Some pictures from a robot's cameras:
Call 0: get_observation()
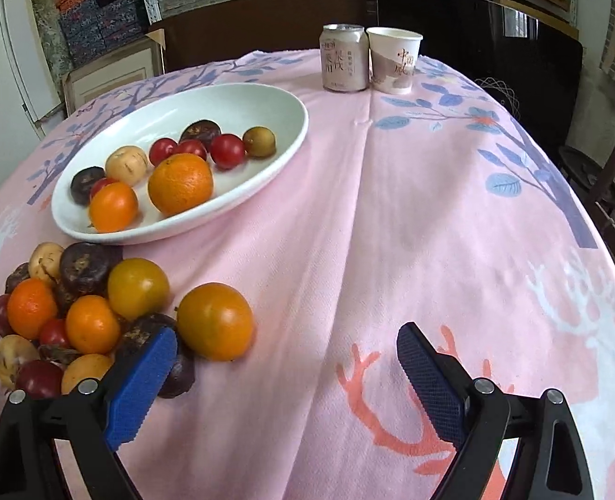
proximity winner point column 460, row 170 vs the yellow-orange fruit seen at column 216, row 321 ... yellow-orange fruit seen at column 216, row 321
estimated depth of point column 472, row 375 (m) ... 0.12
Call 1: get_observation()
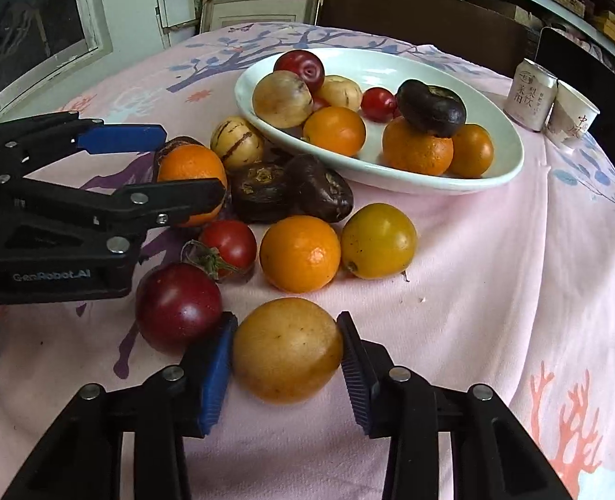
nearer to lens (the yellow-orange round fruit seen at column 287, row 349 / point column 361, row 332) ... yellow-orange round fruit seen at column 287, row 349
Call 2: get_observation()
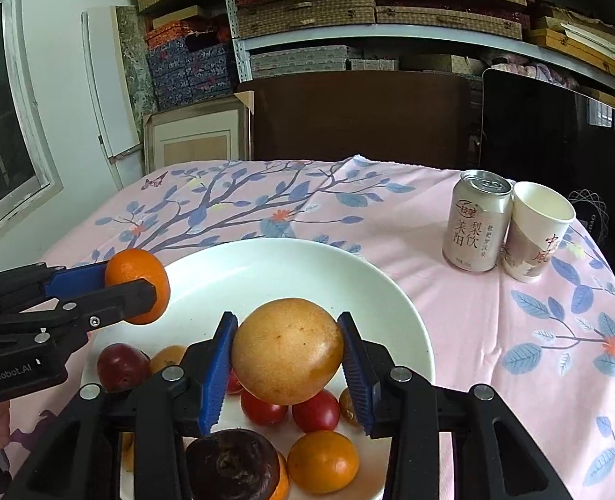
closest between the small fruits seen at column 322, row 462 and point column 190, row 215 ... small fruits seen at column 322, row 462
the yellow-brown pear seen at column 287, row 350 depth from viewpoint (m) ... 0.10
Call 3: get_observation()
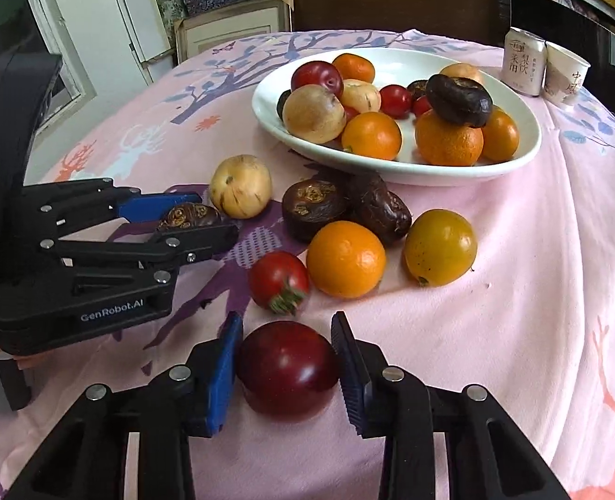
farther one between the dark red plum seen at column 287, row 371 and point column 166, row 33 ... point column 166, row 33
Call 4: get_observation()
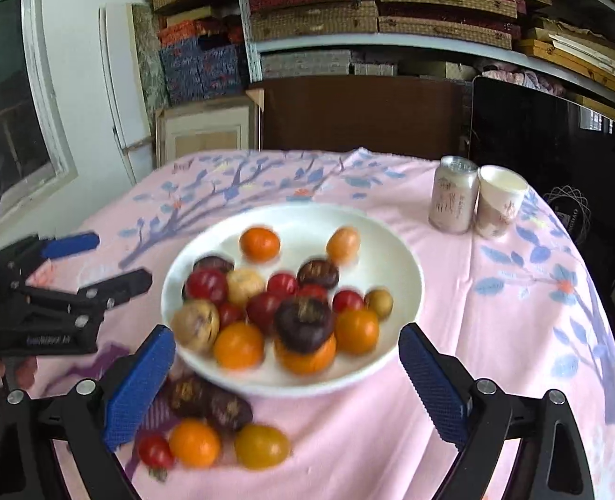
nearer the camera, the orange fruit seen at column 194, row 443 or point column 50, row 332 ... point column 50, row 332
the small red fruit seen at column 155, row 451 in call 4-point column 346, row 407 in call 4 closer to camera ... small red fruit seen at column 155, row 451 in call 4
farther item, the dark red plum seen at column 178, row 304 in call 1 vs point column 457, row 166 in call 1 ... point column 457, row 166 in call 1
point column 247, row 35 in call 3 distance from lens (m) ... 0.98
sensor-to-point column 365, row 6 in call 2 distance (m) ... 0.71
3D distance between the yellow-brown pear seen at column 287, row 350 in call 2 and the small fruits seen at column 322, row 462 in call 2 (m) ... 0.07
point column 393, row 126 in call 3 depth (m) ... 0.16
